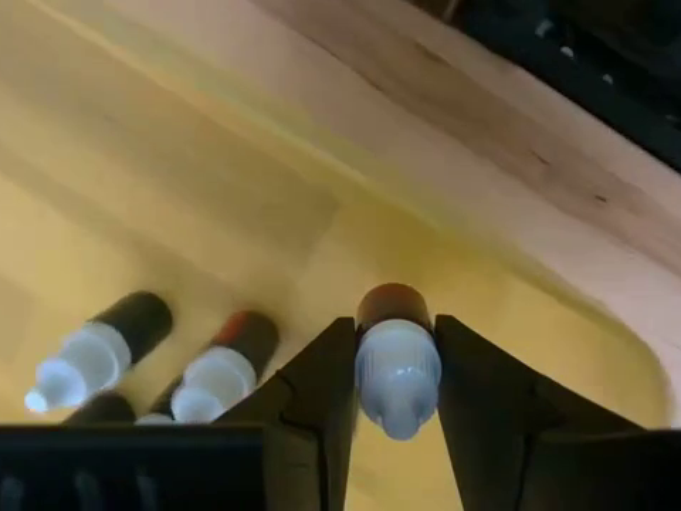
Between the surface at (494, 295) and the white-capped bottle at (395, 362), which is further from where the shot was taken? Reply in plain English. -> Between the white-capped bottle at (395, 362) and the surface at (494, 295), the one lying at greater depth is the surface at (494, 295).
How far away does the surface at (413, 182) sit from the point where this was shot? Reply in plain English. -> Judging by eye, the surface at (413, 182) is 12.8cm from the camera.
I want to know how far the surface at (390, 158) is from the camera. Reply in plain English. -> The depth of the surface at (390, 158) is 12.7cm.
